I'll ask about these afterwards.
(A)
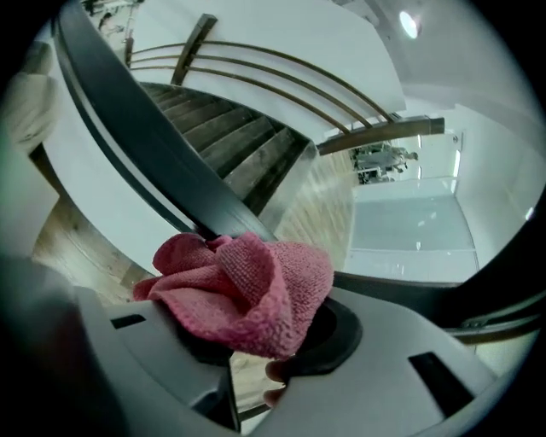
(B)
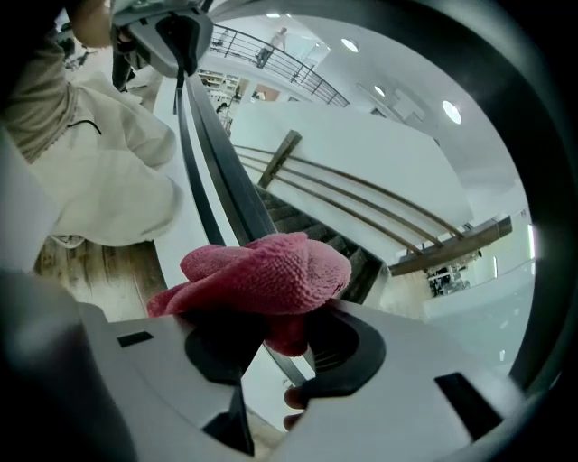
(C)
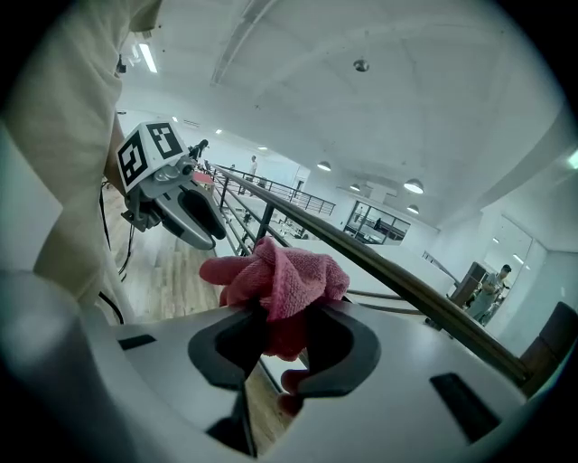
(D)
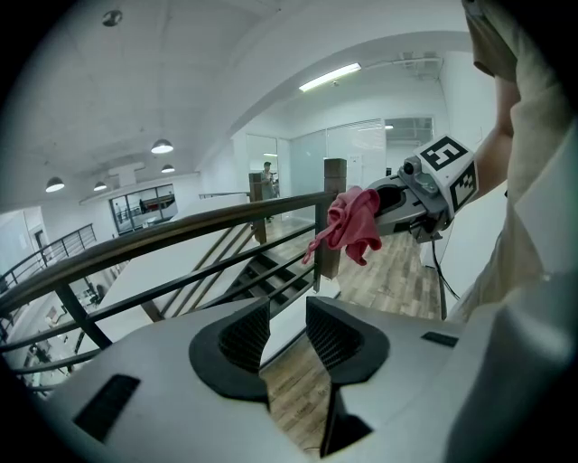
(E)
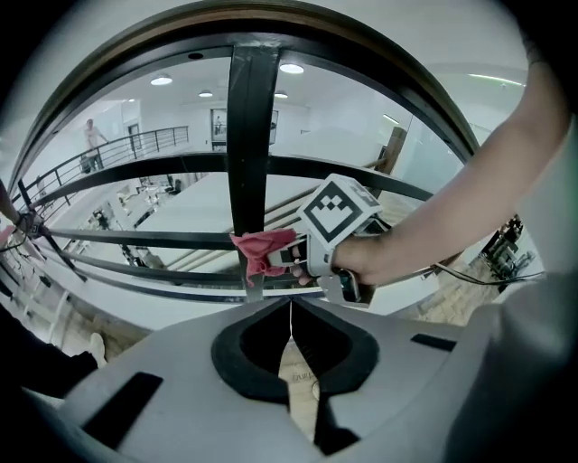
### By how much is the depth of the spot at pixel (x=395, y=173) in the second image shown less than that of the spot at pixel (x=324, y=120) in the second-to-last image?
65.7 inches

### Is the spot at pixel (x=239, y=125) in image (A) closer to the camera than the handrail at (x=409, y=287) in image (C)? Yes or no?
no

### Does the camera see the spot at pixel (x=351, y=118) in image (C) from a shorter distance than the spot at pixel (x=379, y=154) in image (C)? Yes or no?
yes

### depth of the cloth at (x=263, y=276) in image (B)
2.6 inches

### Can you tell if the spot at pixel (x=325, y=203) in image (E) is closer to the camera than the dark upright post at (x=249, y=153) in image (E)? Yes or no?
yes

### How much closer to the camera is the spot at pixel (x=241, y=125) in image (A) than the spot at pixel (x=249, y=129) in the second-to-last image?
66.8 inches

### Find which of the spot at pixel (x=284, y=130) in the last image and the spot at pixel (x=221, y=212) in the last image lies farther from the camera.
the spot at pixel (x=284, y=130) in the last image

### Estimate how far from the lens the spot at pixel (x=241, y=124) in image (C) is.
168.0 inches

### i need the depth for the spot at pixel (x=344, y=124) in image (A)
40.5 inches

